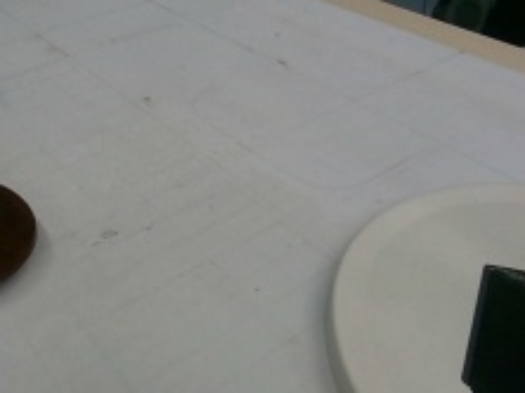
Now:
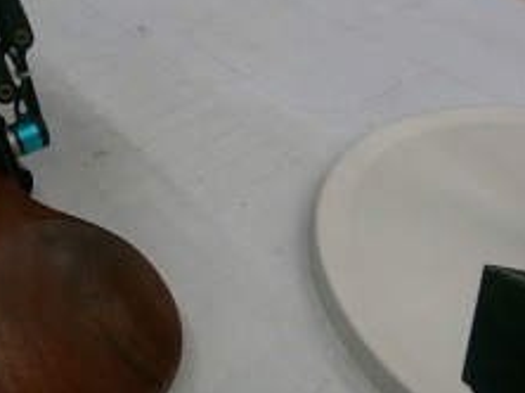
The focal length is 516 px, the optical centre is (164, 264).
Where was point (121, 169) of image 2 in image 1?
[131, 250]
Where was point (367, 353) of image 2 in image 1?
out of view
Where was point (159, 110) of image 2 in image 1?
[168, 185]
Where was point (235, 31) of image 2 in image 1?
[240, 103]
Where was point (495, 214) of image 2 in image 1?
hidden
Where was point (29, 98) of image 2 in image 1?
moved
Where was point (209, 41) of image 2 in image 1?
[214, 112]
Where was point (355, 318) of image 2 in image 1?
out of view
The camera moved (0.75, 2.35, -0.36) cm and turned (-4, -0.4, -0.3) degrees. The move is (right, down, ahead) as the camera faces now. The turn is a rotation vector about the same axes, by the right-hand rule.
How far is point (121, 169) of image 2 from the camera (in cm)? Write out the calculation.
Match in image 1: (131, 250)
Lens distortion: small
With the camera's turn undone = (131, 250) rotated by (4, 0.4, 0.3) degrees = (135, 214)
Shift in y = 214 - 169 = 45 px
Pixels from centre = 214 - 264 = -50 px
Depth = (focal length · move down - pixels from centre · move ahead) / shift = (516 · 2.35 - (-50) · (-0.36)) / 45 = (1212.6 - 18) / 45 = 1194.6 / 45 = 26.5 cm
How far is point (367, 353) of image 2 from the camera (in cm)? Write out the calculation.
Match in image 1: out of view, so can't triangulate
Depth ≈ 18.1 cm
